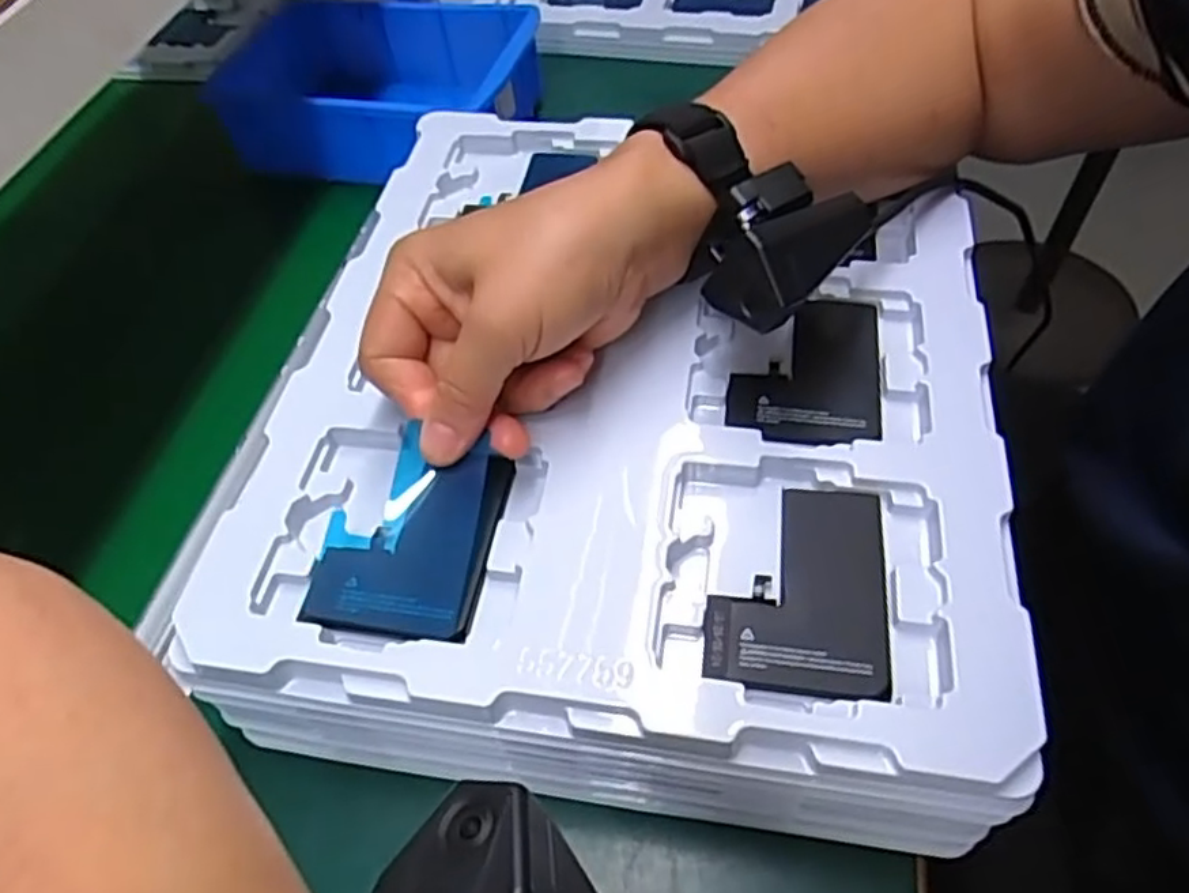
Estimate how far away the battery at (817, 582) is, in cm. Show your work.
Endpoints: (798, 489), (800, 695)
True size ≈ 7.0 cm
Apparent size = sqrt((800 - 798)^2 + (695 - 489)^2) = 206 px
Focal length ≈ 840 px
Distance = focal length * true size / apparent size = 840 * 7.0 / 206 = 28.5 cm
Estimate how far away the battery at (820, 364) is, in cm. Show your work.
Endpoints: (729, 377), (880, 377)
True size ≈ 6.2 cm
Apparent size = 880 - 729 = 151 px
Distance = focal length * true size / apparent size = 840 * 6.2 / 151 = 34.5 cm
